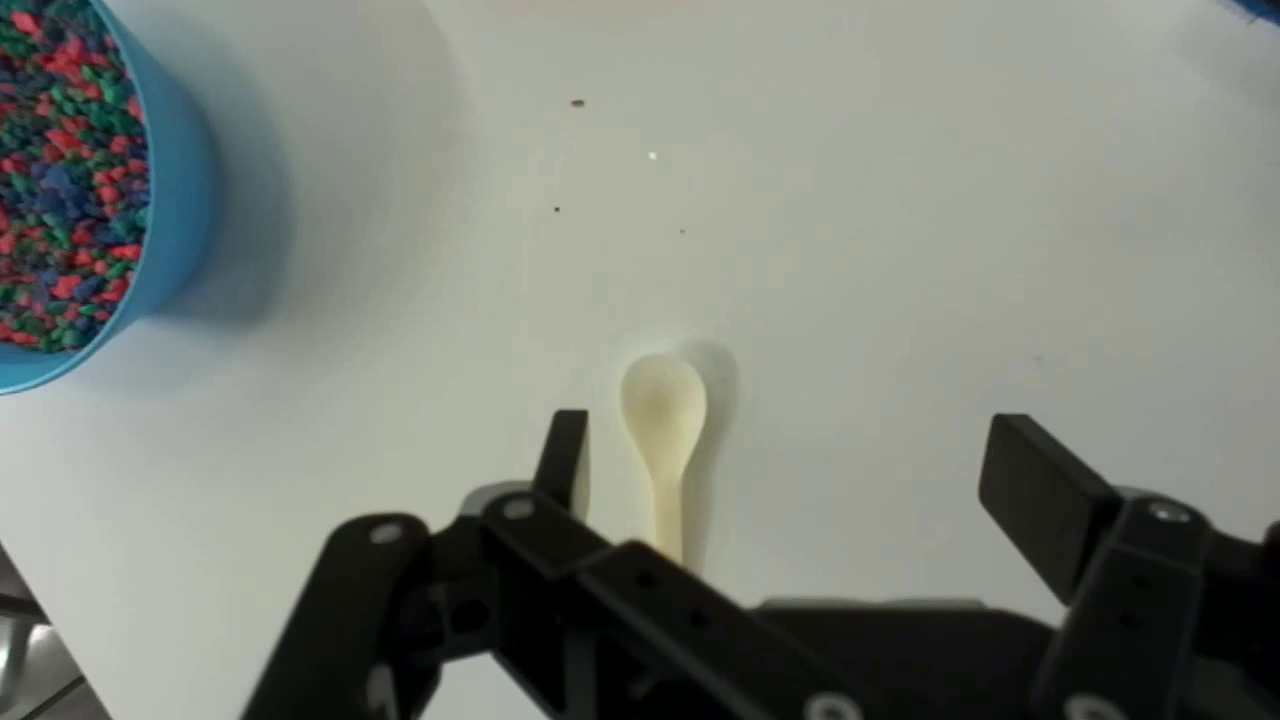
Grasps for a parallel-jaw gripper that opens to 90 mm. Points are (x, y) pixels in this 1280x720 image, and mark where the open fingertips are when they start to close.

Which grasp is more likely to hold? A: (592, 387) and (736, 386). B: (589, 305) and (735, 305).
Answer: A

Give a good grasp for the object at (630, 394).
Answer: [[596, 425], [734, 430]]

